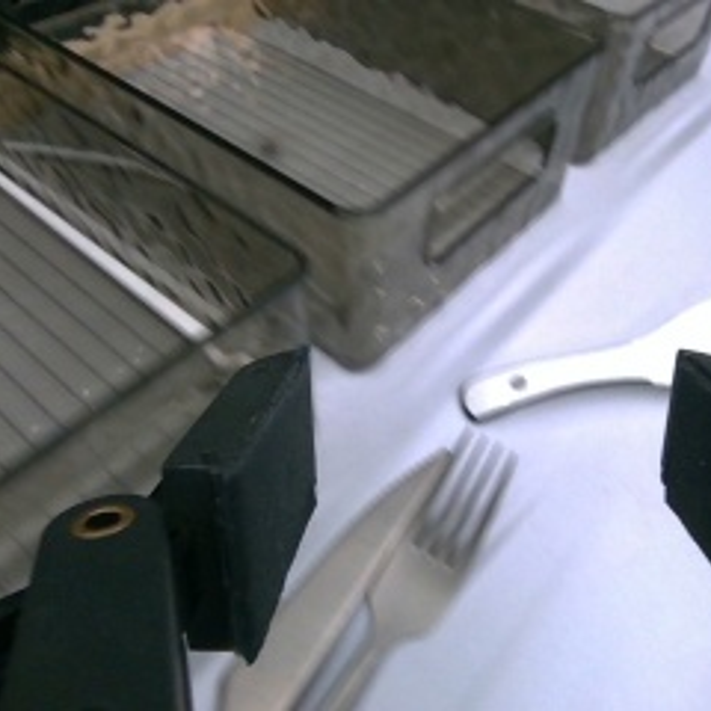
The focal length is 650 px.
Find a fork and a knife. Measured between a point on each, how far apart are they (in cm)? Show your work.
Fork: at (410, 593), depth ≈ 19.3 cm
Knife: at (312, 611), depth ≈ 18.7 cm
Difference across the image ≈ 2.8 cm
Depth difference = 19.3 − 18.7 = 0.6 cm
Total distance = √(difference across the image² + depth difference²) = √(2.8² + 0.6²) = 2.9 cm
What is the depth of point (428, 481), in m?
0.217
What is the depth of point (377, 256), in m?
0.201
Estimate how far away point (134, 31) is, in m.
0.358
